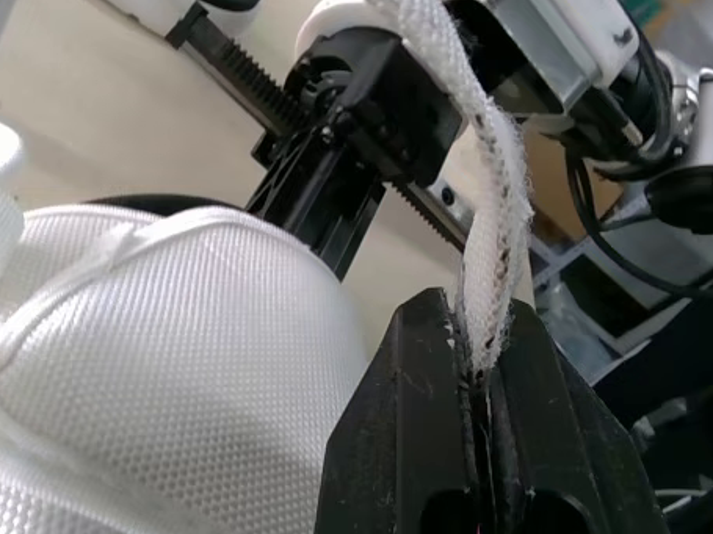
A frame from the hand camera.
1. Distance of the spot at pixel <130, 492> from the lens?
around 3.2 in
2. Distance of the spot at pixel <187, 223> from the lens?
around 5.3 in
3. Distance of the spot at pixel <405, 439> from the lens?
around 2.4 in
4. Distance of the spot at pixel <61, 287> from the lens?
around 4.0 in
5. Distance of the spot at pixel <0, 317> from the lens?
around 4.2 in
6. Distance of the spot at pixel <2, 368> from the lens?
around 3.4 in
